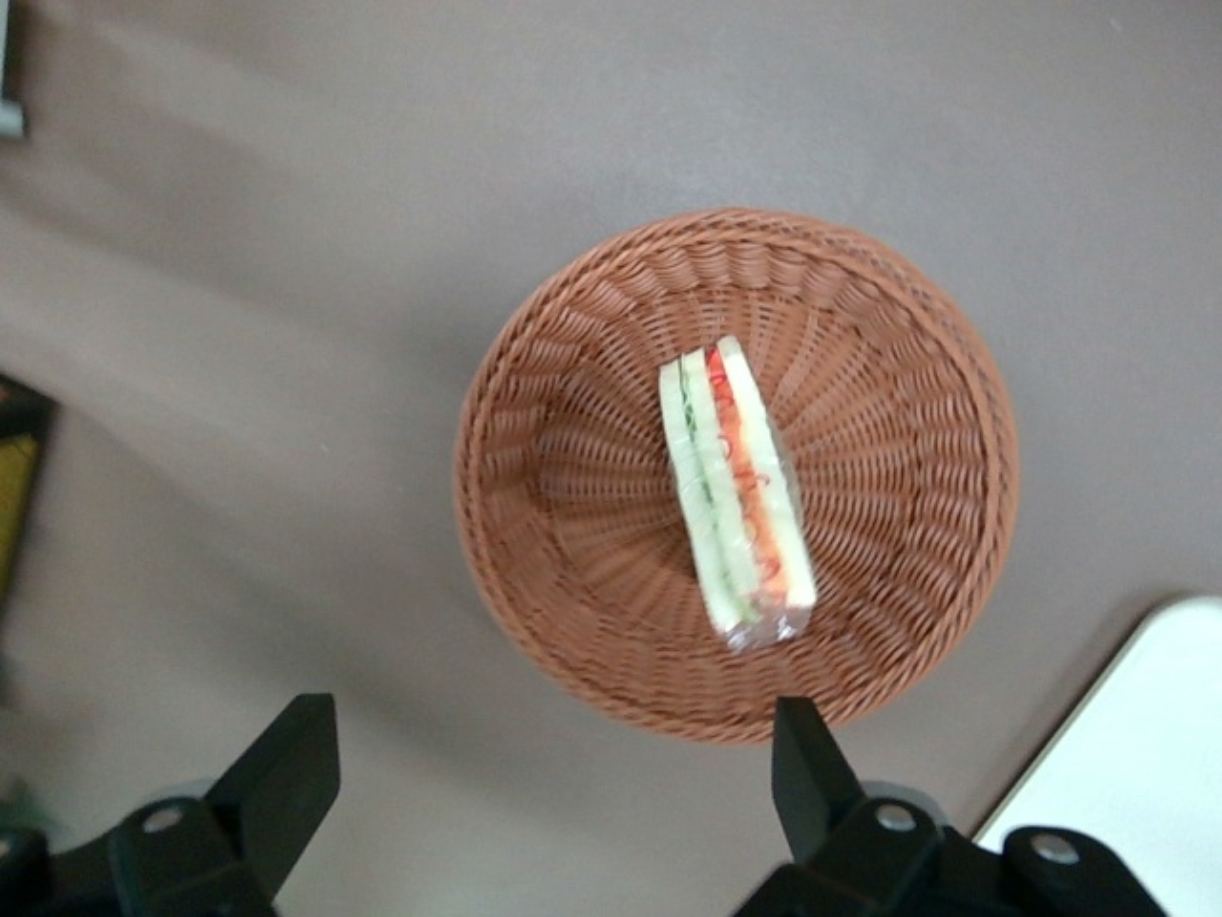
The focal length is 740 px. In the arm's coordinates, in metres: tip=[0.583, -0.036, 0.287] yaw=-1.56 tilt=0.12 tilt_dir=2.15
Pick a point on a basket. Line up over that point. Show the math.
Basket: pixel (556, 554)
Spot straight below the gripper: (641, 449)
Offset right in the image ≈ -0.053 m
Offset up in the image ≈ -0.067 m
Image right, in the arm's axes = (cos(yaw), sin(yaw)) = (cos(-1.56), sin(-1.56)) = (0.011, -1.000)
Image up, in the arm's axes = (-sin(yaw), cos(yaw)) = (1.000, 0.011)
Move = offset right × image right + offset up × image up = -0.053 × (0.011, -1.000) + (-0.067) × (1.000, 0.011) = (-0.068, 0.052) m
New position = tip + move = (0.583, -0.036) + (-0.068, 0.052) = (0.515, 0.016) m
Distance to move = √((-0.068)² + 0.052²) = 0.086 m
Already lined up (within 0.02 m)? 0.086 ≥ 0.02, so no
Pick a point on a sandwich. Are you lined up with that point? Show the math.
Sandwich: pixel (736, 490)
Spot straight below the gripper: (641, 449)
Offset right in the image ≈ 0.050 m
Offset up in the image ≈ -0.003 m
Image right, in the arm's axes = (cos(yaw), sin(yaw)) = (cos(-1.56), sin(-1.56)) = (0.011, -1.000)
Image up, in the arm's axes = (-sin(yaw), cos(yaw)) = (1.000, 0.011)
Move = offset right × image right + offset up × image up = 0.050 × (0.011, -1.000) + (-0.003) × (1.000, 0.011) = (-0.002, -0.050) m
New position = tip + move = (0.583, -0.036) + (-0.002, -0.050) = (0.581, -0.086) m
Distance to move = √((-0.002)² + (-0.050)²) = 0.050 m
Lined up (within 0.02 m)? 0.050 ≥ 0.02, so no
